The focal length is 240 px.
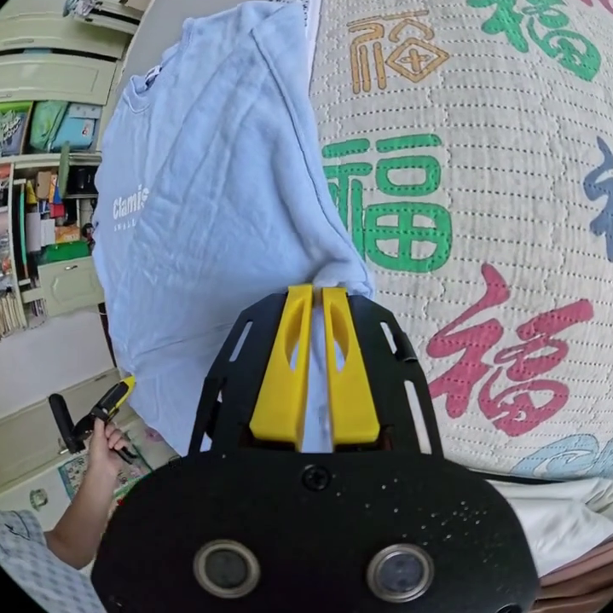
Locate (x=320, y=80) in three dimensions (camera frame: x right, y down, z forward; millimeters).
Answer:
(10, -220, 171)

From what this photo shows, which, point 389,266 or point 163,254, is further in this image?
point 163,254

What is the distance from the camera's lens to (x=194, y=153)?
237 millimetres

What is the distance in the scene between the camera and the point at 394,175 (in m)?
0.166

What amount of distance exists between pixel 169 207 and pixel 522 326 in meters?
0.411

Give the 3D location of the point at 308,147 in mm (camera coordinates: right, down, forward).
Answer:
(0, -132, 175)

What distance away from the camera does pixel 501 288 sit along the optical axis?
0.477 ft

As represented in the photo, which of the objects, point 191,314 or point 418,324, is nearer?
point 418,324

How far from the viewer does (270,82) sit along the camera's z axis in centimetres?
17.0

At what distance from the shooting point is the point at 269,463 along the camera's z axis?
5.0cm

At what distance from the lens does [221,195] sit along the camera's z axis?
22.9 centimetres

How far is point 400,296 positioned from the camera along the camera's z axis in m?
0.193

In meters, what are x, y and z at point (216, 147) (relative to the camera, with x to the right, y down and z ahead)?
(-0.101, -0.170, 0.218)

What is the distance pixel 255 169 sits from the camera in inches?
7.93

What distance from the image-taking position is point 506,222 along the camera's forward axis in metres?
0.129

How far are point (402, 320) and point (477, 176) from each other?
13.2 cm

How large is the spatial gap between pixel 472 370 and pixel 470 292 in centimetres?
6.9

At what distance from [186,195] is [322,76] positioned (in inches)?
8.11

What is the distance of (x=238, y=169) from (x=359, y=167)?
0.118 metres

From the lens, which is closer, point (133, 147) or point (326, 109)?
point (326, 109)

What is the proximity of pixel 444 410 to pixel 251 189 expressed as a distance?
0.280m
